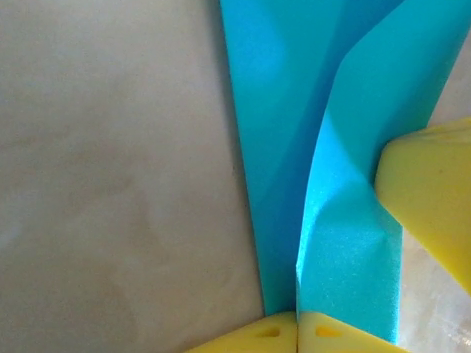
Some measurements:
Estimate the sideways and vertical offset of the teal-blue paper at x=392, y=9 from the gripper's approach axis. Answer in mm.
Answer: Move 21 millimetres right and 69 millimetres up.
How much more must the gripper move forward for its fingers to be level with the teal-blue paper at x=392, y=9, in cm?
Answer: 2.8 centimetres in the pointing direction.
